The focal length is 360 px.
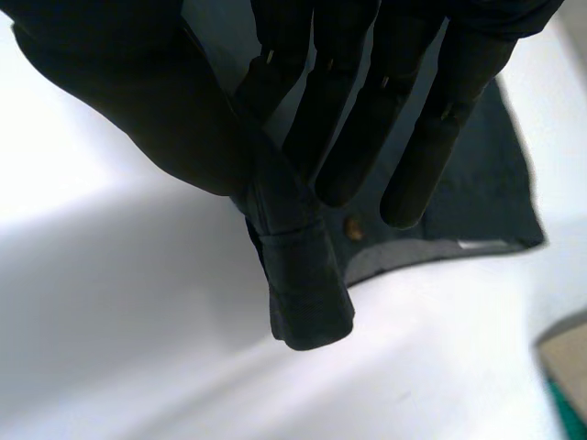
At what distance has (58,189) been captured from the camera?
195 millimetres

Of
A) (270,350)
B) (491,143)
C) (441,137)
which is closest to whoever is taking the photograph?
(441,137)

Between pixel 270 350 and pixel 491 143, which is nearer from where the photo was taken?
pixel 270 350

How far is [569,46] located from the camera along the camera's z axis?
602mm

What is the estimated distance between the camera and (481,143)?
389mm

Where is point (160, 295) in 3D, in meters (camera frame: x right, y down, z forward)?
(-0.073, 0.045, 0.204)

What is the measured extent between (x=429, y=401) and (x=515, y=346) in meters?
0.122

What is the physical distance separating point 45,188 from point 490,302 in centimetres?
35.6

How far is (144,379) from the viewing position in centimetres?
19.0

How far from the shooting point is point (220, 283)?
0.221m

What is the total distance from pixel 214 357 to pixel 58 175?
13.4 centimetres

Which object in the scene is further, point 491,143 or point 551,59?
point 551,59

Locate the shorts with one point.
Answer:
(298, 284)

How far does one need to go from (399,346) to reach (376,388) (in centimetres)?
3.6

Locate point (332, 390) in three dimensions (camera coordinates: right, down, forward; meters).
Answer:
(0.028, 0.113, 0.235)

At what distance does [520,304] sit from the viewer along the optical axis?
1.144 ft

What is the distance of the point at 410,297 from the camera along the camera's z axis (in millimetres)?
287

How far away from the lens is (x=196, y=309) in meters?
0.211
